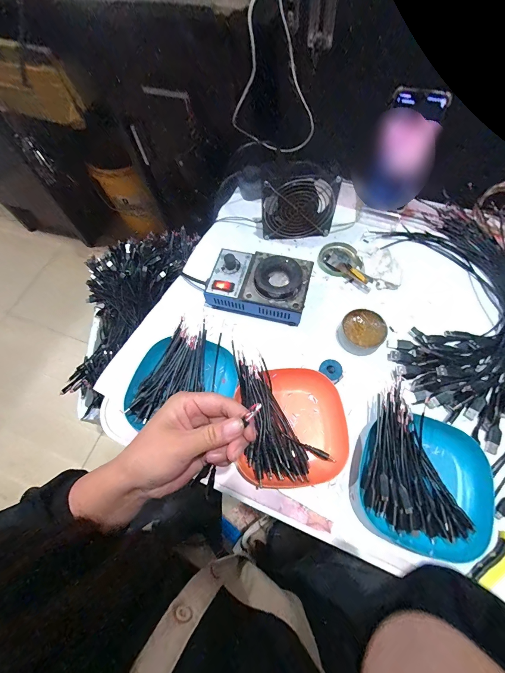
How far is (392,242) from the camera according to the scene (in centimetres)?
51.6

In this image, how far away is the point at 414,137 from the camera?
46.1 centimetres

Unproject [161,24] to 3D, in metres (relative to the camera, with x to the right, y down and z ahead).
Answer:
(-0.132, -0.453, 0.432)

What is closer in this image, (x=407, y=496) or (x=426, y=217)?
(x=407, y=496)

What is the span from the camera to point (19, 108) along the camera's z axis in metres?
0.645

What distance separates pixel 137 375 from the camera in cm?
40.9

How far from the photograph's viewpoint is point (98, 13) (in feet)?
1.524

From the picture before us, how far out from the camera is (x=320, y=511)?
34.7 cm

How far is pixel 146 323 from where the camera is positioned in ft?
1.557

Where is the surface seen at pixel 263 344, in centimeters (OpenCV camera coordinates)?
(1.7, 1.3, 45.5)

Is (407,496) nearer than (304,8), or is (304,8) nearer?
(407,496)

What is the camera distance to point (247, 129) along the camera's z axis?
516 mm

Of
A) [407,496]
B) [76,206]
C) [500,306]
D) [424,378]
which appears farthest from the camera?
[76,206]

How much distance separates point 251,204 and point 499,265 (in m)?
0.439

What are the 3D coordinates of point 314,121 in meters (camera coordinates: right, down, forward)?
(0.108, -0.374, 0.515)

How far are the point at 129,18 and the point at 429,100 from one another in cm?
48.9

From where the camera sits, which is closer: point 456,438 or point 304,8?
point 456,438

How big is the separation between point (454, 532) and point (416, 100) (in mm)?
568

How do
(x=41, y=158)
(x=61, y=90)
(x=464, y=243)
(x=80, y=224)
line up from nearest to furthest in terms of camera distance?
1. (x=464, y=243)
2. (x=61, y=90)
3. (x=41, y=158)
4. (x=80, y=224)

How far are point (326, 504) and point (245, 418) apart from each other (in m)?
0.184

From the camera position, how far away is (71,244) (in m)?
1.184

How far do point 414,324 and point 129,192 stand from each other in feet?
3.497

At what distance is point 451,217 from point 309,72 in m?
0.335
